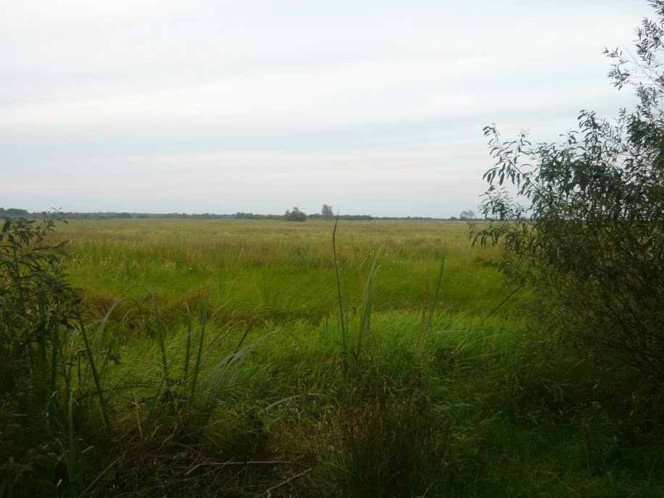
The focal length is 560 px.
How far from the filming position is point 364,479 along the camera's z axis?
292 cm

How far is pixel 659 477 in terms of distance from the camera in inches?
135

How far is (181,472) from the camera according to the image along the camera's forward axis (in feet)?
8.99

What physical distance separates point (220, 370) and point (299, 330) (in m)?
2.01

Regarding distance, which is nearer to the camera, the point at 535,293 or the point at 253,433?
the point at 253,433

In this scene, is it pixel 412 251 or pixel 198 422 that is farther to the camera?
pixel 412 251

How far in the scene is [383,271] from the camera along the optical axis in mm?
10437

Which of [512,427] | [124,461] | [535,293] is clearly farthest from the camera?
[535,293]

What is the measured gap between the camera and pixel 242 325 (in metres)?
6.21

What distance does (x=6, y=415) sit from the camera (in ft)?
6.82

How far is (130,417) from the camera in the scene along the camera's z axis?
10.7ft

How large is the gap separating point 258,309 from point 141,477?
4030 mm

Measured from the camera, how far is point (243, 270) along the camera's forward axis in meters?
9.82

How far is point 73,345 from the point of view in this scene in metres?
4.13

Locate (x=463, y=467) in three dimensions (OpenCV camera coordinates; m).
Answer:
(0.78, 1.31, 3.33)

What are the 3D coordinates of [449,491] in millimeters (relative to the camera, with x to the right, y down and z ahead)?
(664, 1374, 3163)

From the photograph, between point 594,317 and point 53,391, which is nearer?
point 53,391

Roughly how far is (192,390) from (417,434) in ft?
4.58

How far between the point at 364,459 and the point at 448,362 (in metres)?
2.31

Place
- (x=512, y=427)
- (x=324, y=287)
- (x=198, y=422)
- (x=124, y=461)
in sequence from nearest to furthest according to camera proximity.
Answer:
(x=124, y=461) → (x=198, y=422) → (x=512, y=427) → (x=324, y=287)

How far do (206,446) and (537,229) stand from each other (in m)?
2.91

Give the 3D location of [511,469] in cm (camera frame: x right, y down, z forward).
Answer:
(111, 136, 345)

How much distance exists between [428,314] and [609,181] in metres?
3.69
